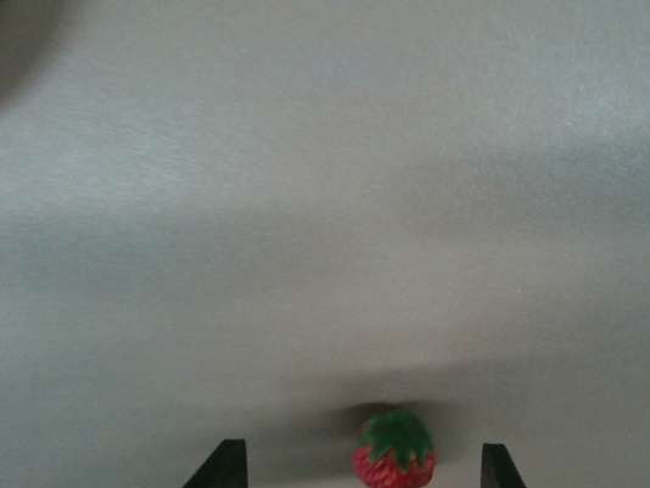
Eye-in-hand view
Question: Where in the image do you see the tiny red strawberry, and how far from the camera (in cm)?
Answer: <394, 453>, 17.3 cm

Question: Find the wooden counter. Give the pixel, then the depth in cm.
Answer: I can't see the wooden counter here.

